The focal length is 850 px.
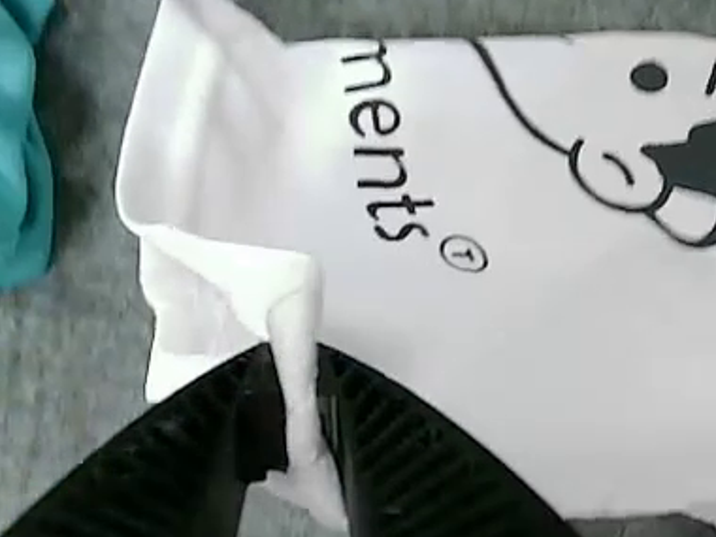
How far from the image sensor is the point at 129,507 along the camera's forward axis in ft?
0.313

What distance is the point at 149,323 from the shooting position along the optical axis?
0.252 meters

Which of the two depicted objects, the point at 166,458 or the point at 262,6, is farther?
the point at 262,6

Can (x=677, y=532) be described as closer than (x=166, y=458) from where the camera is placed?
No

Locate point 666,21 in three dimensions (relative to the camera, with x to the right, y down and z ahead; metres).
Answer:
(0.090, -0.072, 0.251)

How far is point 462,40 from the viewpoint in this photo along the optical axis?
24.3 cm

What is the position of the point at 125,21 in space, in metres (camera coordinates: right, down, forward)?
(-0.067, -0.071, 0.241)

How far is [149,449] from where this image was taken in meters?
0.105

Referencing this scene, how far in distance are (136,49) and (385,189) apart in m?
0.082

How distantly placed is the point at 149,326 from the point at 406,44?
11.1 cm

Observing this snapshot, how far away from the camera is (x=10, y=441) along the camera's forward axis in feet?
0.833

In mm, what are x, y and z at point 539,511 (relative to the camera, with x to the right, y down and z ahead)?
(20, 26, 95)

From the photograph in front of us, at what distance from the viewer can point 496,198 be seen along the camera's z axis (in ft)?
0.779

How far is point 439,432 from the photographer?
0.362 feet

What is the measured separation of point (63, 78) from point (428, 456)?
18.2 cm

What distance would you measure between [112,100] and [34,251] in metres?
0.048

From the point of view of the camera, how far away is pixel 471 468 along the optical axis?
10.3 cm

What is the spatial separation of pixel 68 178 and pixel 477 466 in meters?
0.180

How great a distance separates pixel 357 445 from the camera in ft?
0.361

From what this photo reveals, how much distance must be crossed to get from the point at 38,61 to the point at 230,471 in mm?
173
